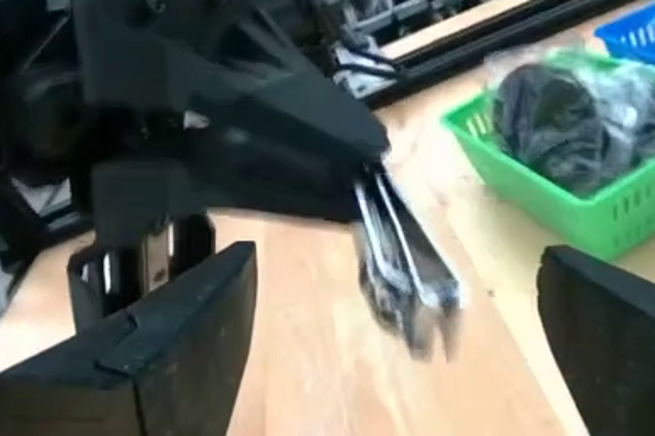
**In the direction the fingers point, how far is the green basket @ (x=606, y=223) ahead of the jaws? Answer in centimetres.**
Around 15.3 centimeters to go.

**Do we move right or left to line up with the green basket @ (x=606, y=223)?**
The answer is right.

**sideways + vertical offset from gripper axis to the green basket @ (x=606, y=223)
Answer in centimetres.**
You'd move 12.4 centimeters right and 6.7 centimeters down.

